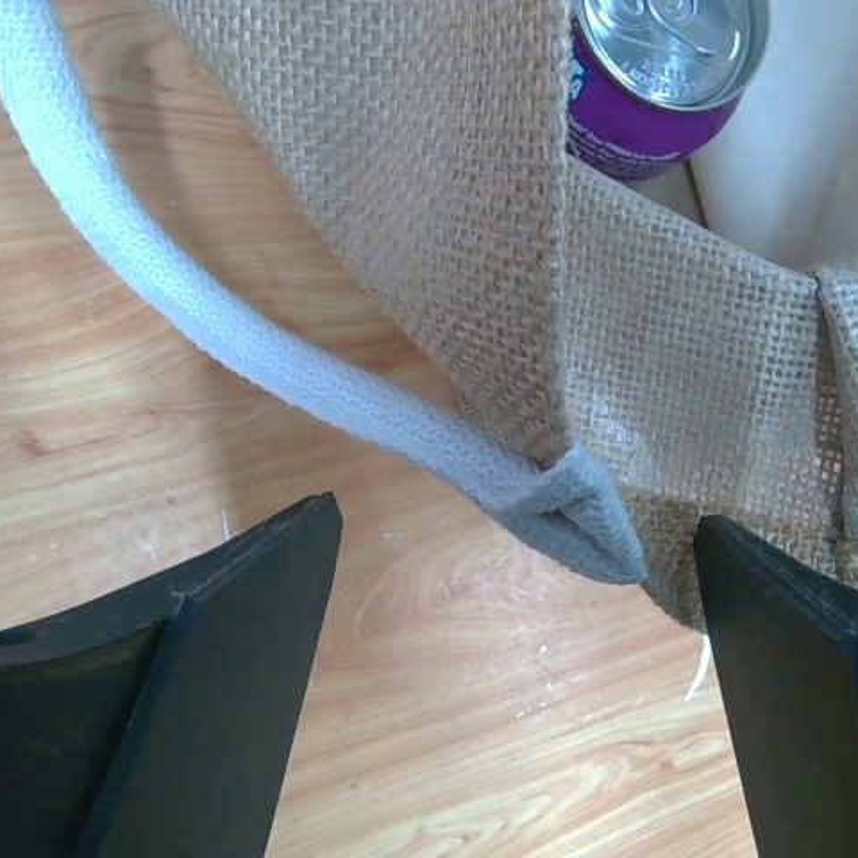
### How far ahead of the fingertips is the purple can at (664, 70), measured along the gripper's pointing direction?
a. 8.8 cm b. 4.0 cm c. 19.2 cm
a. 8.8 cm

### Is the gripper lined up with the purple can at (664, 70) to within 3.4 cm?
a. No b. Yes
a. No

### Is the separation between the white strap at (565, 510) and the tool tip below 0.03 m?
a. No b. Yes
a. No

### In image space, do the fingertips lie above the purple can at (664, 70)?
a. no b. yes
a. no

